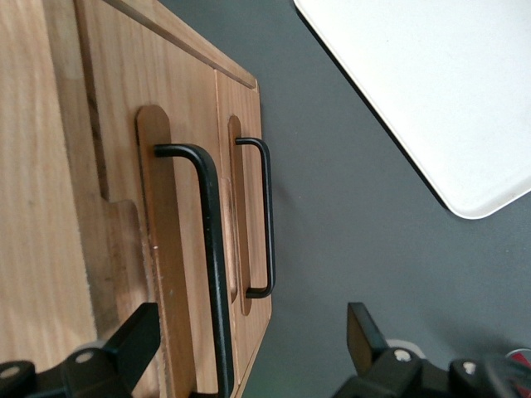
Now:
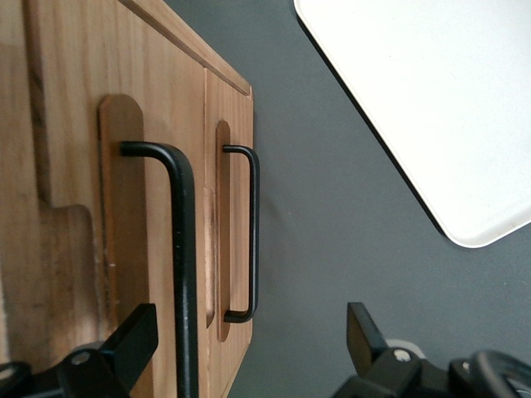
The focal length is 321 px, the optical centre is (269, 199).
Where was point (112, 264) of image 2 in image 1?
[155, 247]
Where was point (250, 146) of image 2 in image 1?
[259, 136]
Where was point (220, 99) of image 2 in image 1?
[229, 95]
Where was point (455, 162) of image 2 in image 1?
[455, 139]
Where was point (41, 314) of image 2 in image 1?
[110, 286]
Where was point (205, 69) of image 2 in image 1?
[215, 70]
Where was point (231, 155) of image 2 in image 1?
[243, 147]
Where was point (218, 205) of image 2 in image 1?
[234, 193]
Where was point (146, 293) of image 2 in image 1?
[182, 270]
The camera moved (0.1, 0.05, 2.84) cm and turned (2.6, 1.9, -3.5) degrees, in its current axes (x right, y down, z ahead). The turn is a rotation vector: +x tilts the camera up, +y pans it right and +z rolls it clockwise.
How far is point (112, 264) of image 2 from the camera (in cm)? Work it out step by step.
Match in image 1: (155, 247)
Lens distortion: small
With the camera's turn undone = (155, 247) rotated by (-2.6, -1.9, 3.5) degrees = (139, 255)
Shift in x = 139 − 112 = 27 px
Pixels from centre = 139 − 269 = -130 px
Depth = (focal length × move right − pixels from centre × move ahead) / shift = (321 × 0.1 − (-130) × 2.84) / 27 = (32.1 − (-369.2)) / 27 = 401.3 / 27 = 14.9 cm
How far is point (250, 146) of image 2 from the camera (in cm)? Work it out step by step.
Match in image 1: (259, 136)
Lens distortion: small
With the camera's turn undone = (259, 136) rotated by (-2.6, -1.9, 3.5) degrees = (252, 150)
Shift in y = 150 − 146 = 4 px, too small to triangulate
Estimated depth ≈ 40.4 cm
